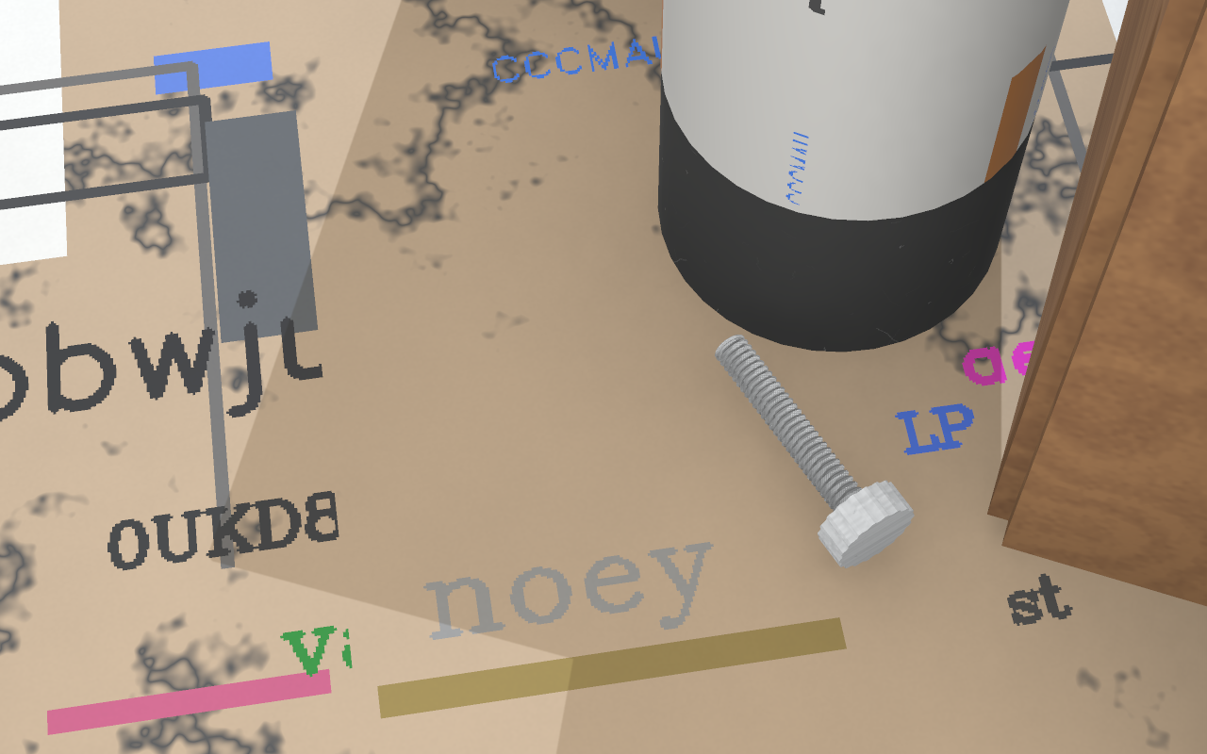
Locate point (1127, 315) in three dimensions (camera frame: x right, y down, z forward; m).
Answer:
(0.067, -0.008, 0.263)

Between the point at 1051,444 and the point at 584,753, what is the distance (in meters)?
0.084

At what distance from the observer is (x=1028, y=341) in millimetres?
347

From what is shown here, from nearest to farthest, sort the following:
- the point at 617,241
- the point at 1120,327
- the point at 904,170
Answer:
1. the point at 1120,327
2. the point at 904,170
3. the point at 617,241

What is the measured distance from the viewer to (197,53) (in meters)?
0.378

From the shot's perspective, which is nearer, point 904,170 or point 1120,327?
point 1120,327

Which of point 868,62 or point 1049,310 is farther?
point 1049,310

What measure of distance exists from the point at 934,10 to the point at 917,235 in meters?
0.056

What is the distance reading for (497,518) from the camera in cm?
33.2

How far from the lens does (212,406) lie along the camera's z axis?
13.48 inches

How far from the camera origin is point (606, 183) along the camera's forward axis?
1.193ft

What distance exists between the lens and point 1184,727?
0.314 m

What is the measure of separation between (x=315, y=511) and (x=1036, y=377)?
117 mm

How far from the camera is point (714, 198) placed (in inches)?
12.72

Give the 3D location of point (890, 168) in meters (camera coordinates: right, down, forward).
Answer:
(0.042, -0.030, 0.300)

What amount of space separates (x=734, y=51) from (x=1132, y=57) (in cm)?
5.4

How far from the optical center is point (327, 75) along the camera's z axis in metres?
0.376

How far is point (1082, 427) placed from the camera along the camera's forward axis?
0.290 m

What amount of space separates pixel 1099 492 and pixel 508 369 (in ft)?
0.327

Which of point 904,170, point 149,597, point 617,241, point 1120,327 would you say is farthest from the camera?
point 617,241

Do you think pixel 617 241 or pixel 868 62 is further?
pixel 617 241

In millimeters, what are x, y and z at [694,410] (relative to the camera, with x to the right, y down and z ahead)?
(15, 6, 341)

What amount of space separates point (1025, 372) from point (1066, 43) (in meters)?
0.070
